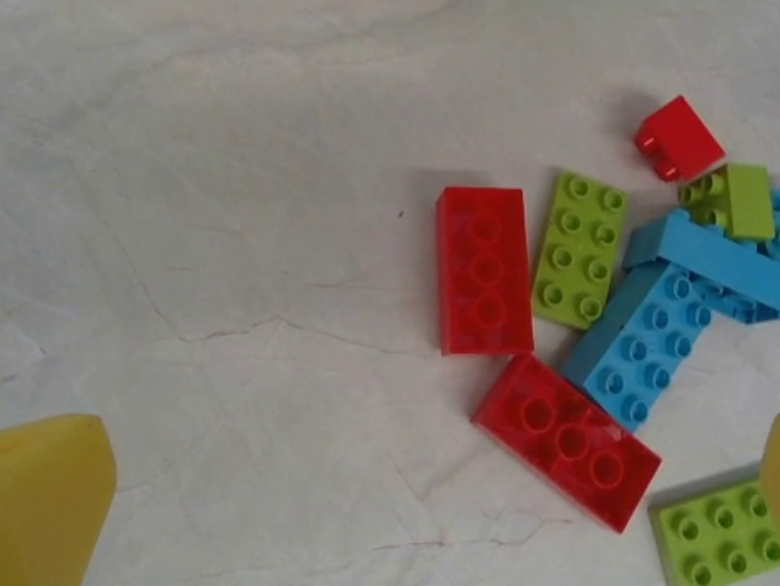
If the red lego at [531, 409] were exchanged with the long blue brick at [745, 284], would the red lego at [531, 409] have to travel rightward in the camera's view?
Yes
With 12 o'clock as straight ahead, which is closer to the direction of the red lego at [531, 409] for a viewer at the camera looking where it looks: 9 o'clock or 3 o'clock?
3 o'clock
